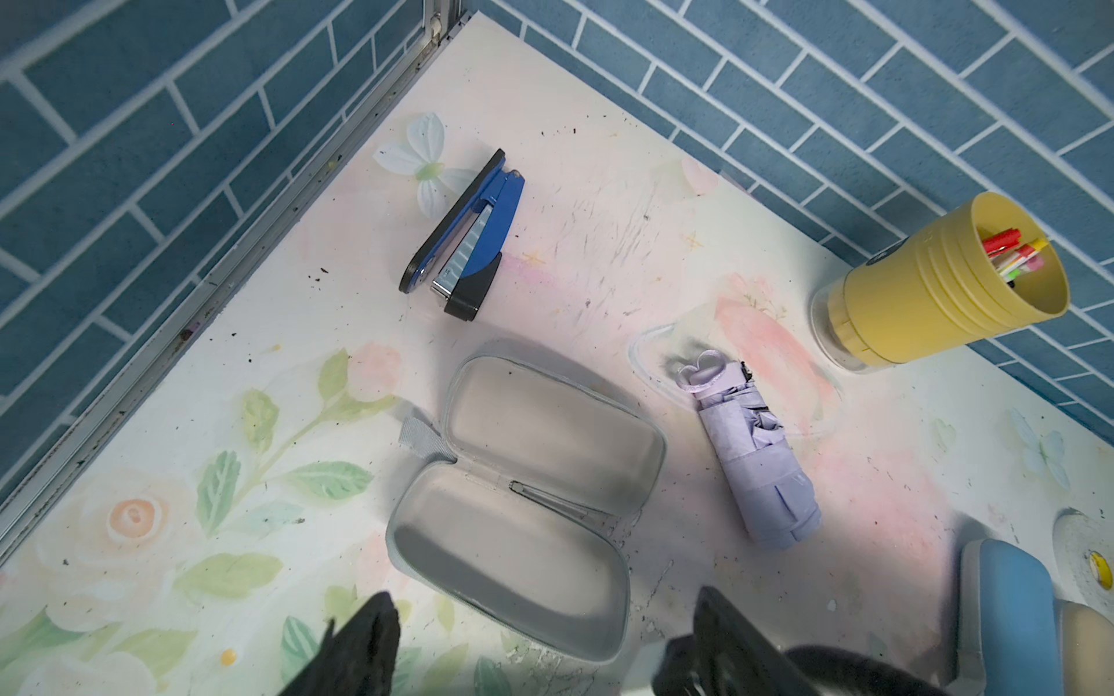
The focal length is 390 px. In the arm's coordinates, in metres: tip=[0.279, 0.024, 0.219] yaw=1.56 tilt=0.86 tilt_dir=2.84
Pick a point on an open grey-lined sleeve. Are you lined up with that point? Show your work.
Open grey-lined sleeve: at (525, 499)
Where the gripper would land if it went straight down: (453, 545)
Error right in the image: about 0.053 m
Error up in the image: about 0.031 m
Image right, in the arm's axes = (cos(yaw), sin(yaw)) = (cos(1.56), sin(1.56)) = (0.011, 1.000)
Image up, in the arm's axes = (-sin(yaw), cos(yaw)) = (-1.000, 0.011)
Move = error right * image right + error up * image up = 0.053 * (0.011, 1.000) + 0.031 * (-1.000, 0.011) = (-0.030, 0.053) m
New position = tip + move = (0.279, 0.024) + (-0.030, 0.053) = (0.249, 0.077) m
Length of the move = sqrt((-0.030)^2 + 0.053^2) = 0.061 m
Lined up (within 0.02 m)? 0.061 >= 0.02, so no
